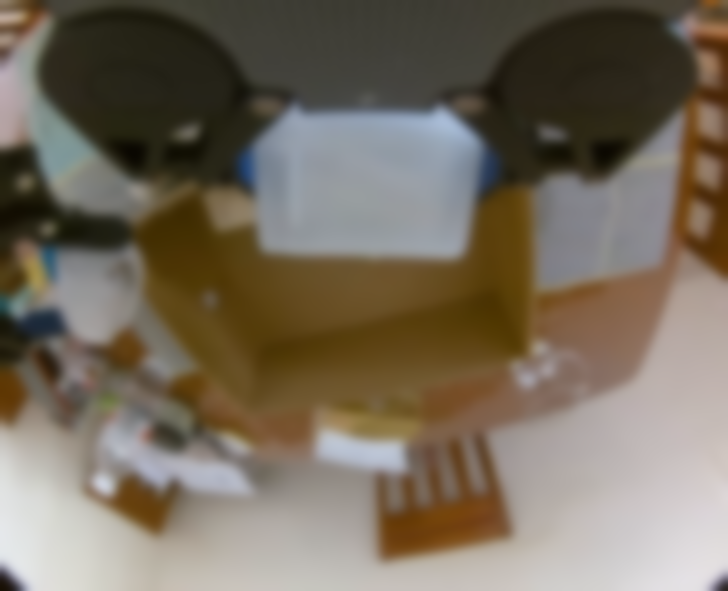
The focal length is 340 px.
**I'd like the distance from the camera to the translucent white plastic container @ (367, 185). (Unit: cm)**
~11.5 cm

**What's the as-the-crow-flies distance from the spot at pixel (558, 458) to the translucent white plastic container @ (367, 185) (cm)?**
~113.0 cm

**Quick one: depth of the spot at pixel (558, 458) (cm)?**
~85.8 cm

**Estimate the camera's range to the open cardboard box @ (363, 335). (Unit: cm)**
~36.3 cm

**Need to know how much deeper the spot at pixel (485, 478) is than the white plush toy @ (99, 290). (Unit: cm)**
~71.2 cm

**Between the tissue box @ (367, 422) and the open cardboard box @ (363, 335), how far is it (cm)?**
~12.6 cm

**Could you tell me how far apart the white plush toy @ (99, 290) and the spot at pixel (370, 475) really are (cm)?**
~111.7 cm

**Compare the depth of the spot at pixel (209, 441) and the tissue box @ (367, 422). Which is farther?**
The spot at pixel (209, 441)

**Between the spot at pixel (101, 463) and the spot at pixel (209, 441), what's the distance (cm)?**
~27.1 cm

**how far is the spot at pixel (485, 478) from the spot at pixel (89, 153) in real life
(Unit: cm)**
~111.5 cm

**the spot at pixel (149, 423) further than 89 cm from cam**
No

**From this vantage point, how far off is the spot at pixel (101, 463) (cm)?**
~27.5 cm

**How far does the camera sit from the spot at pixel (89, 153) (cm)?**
~25.2 cm

